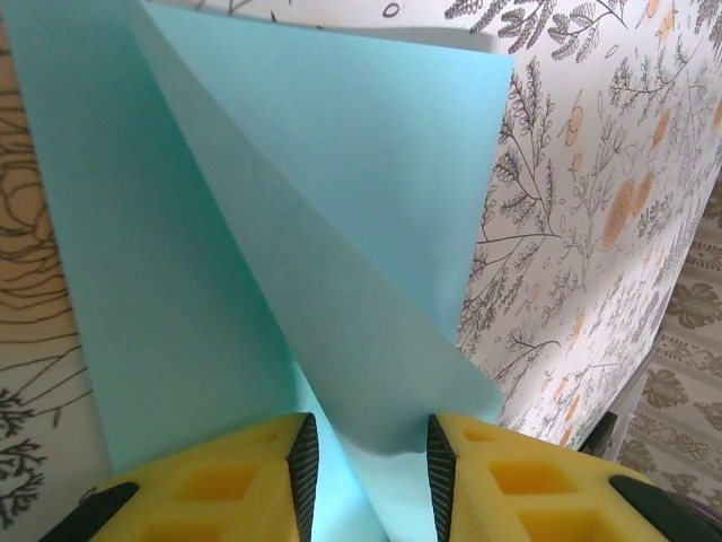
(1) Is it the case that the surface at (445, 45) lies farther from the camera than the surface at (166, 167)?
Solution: Yes
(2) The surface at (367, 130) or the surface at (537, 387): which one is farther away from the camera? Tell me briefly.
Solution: I think the surface at (537, 387).
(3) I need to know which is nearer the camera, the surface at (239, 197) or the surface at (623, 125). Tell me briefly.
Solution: The closer one is the surface at (239, 197).
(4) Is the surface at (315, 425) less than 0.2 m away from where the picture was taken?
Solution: Yes
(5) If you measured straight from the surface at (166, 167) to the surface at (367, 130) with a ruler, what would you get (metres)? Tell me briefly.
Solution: Around 0.040 m, point to point.
